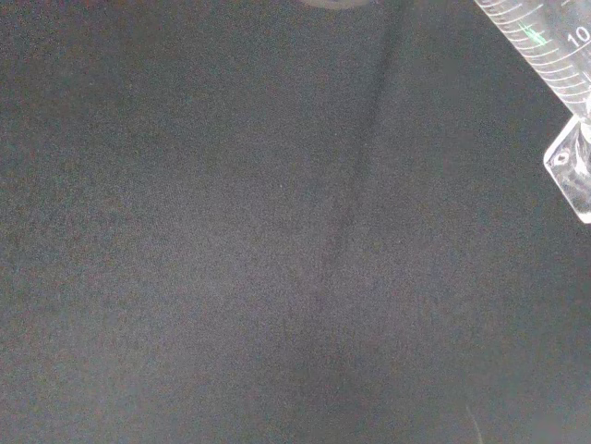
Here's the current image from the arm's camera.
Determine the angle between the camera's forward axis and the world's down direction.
26°

